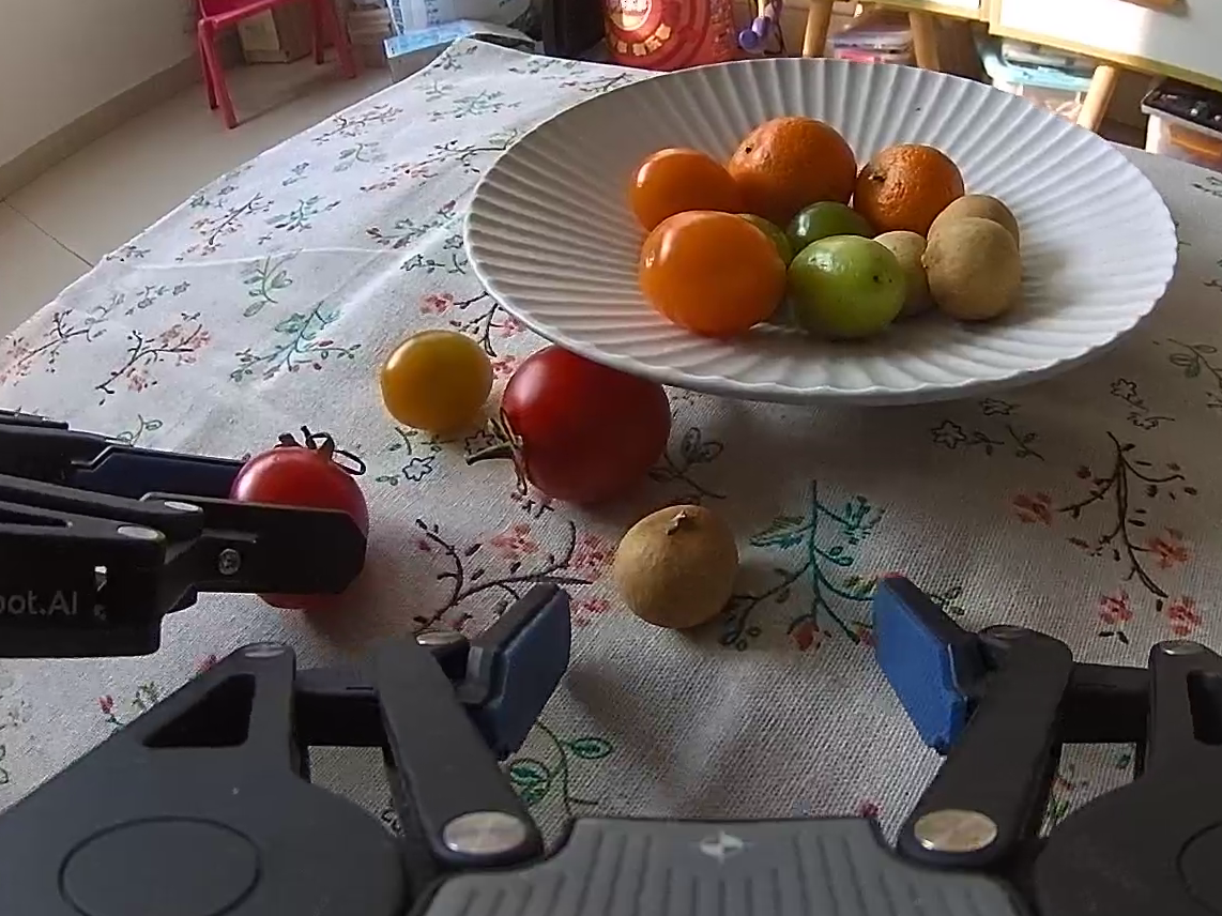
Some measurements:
Pick the item nearer the photo's left edge: the yellow tomato at pixel 434,378 or the brown longan?
the yellow tomato
Suppose the picture is mirrored left-to-right. Is the brown longan then to the right or left of the yellow tomato at pixel 434,378?
left
